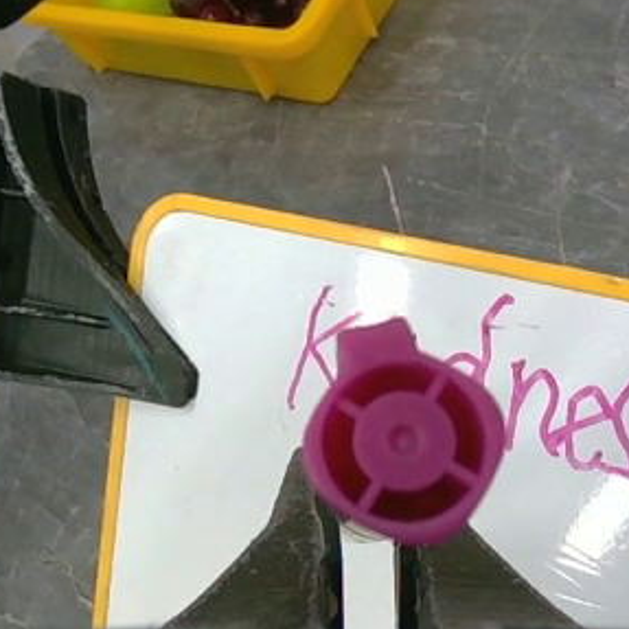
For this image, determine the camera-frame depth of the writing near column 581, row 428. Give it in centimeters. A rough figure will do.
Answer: 23 centimeters
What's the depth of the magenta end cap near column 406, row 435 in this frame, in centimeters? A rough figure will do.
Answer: 8 centimeters
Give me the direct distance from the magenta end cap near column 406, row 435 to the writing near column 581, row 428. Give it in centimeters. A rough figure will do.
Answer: 16 centimeters
